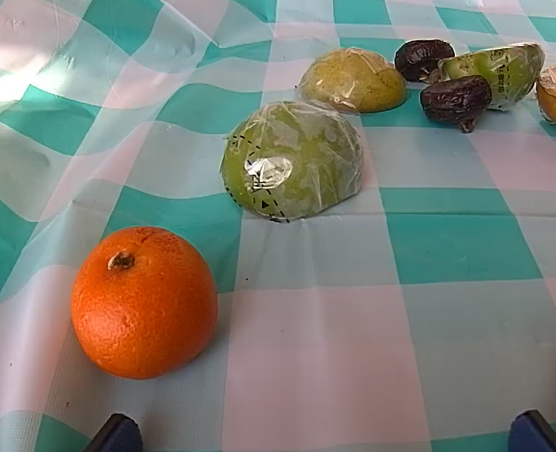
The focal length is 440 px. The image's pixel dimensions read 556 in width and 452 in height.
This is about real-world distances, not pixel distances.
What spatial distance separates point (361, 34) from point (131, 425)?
36.6 cm

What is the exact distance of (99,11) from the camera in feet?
0.873

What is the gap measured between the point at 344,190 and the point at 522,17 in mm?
412

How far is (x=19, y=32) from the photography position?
0.222m

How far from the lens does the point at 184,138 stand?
0.225m

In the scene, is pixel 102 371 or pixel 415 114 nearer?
pixel 102 371

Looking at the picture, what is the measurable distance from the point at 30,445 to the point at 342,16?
1.406ft

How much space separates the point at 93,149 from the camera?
23.9cm

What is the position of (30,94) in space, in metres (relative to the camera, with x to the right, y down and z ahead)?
(-0.164, -0.092, 0.252)

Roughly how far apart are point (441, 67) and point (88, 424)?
0.840ft

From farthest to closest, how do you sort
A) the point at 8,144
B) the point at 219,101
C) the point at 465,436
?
the point at 219,101
the point at 8,144
the point at 465,436

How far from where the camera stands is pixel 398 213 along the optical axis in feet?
0.566

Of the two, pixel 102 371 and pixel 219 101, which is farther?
pixel 219 101

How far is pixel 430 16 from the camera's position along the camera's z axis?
41.0cm

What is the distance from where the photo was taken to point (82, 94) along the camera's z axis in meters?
0.275

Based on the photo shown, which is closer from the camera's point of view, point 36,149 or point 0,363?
point 0,363

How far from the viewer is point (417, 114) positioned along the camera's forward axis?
240 millimetres

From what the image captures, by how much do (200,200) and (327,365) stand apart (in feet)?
0.317

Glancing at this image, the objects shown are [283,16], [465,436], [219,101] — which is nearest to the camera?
[465,436]

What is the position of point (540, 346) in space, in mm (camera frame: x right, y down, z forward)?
(84, 36, 120)

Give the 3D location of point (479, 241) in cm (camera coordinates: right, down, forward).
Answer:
(7.7, 0.4, 15.8)

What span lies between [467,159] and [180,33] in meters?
0.247

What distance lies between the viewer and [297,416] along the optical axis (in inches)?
4.39
